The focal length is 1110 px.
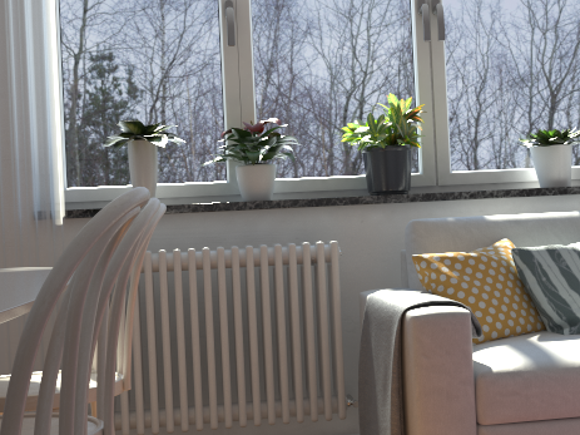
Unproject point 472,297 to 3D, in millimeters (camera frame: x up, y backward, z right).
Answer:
(-248, -3413, 566)

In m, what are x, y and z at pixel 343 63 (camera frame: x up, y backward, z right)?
(0.61, -4.36, 0.21)

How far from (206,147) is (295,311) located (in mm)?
820

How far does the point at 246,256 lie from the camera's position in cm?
385

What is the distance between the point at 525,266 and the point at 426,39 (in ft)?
3.79

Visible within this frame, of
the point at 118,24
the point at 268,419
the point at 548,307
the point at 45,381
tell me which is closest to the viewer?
the point at 45,381

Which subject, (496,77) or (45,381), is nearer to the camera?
(45,381)

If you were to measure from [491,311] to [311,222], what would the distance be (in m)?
0.91

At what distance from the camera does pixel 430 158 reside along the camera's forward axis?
4.35 m

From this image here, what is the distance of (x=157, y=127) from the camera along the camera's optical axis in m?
4.06

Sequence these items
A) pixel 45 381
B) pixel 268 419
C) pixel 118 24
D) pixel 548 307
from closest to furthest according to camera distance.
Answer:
pixel 45 381 < pixel 548 307 < pixel 268 419 < pixel 118 24

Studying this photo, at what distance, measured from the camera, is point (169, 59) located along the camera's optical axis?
4.30 meters

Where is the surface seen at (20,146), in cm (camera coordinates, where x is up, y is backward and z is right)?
(25, -391, -93)

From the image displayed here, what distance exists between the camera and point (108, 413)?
199 cm

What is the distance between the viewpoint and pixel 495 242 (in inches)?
149

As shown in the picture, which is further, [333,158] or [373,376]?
[333,158]

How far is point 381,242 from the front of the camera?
411 cm

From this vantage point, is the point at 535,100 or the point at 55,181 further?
the point at 535,100

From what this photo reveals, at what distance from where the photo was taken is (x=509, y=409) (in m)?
2.99

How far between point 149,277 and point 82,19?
43.4 inches

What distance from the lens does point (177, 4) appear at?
4.30 m

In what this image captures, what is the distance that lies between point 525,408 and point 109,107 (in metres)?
2.07

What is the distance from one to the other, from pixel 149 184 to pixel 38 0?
0.75m
